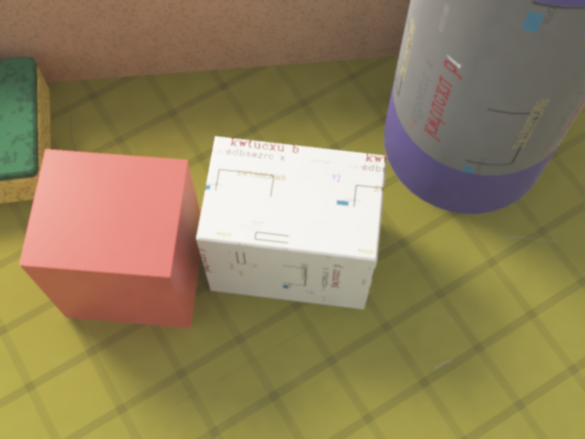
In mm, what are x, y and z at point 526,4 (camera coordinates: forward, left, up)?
(242, -68, 63)

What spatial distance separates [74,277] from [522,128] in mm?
173

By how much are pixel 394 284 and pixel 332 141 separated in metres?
0.076

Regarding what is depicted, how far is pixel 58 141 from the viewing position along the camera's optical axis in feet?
1.283

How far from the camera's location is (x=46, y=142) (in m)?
0.379

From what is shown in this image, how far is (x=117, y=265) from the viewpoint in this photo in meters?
0.296

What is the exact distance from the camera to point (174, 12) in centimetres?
36.3

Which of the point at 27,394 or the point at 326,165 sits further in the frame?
the point at 27,394

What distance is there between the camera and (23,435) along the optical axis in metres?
0.338

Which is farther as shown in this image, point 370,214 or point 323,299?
point 323,299

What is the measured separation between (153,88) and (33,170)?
7.7cm

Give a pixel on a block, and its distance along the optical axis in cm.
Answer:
[115, 238], 30.0 cm

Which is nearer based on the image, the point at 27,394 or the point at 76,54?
the point at 27,394

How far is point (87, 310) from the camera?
0.344 metres

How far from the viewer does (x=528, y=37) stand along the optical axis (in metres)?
0.254

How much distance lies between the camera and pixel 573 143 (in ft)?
1.283

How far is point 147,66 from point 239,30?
2.01 inches

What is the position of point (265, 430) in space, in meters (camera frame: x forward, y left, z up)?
(0.339, 0.011, -0.086)
